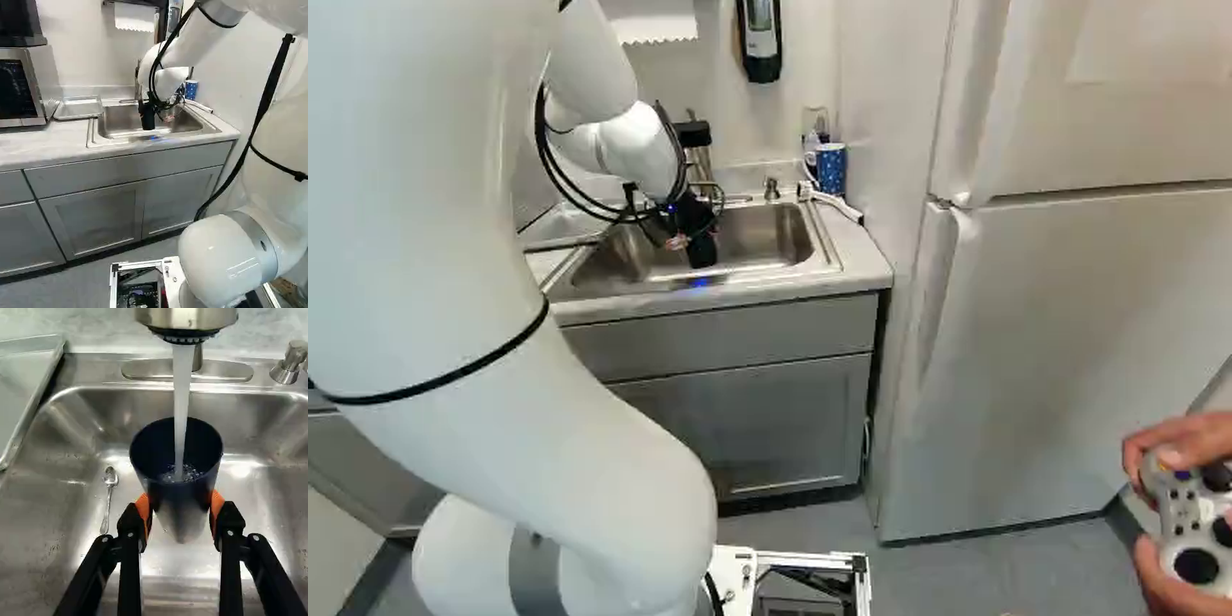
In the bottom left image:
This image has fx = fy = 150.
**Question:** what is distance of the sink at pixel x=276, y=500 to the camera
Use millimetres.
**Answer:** 337

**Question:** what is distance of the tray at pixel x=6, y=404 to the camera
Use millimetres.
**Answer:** 317

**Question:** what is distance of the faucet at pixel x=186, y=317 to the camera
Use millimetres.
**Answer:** 63

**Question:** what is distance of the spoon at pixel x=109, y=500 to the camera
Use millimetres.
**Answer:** 425

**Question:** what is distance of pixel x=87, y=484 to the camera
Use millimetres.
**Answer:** 429

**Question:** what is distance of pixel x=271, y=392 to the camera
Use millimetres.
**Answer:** 266

